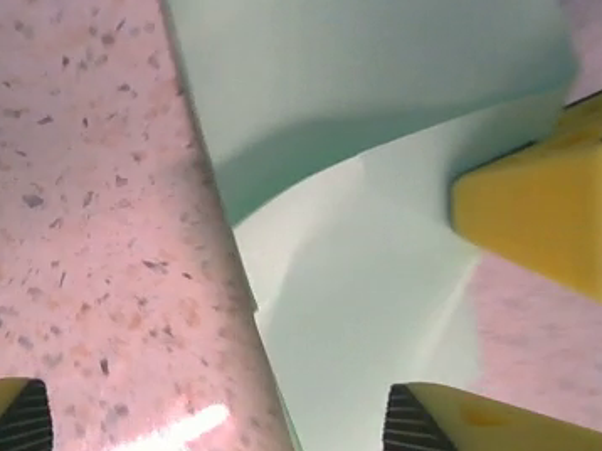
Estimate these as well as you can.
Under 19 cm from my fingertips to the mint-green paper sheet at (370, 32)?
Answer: Yes.
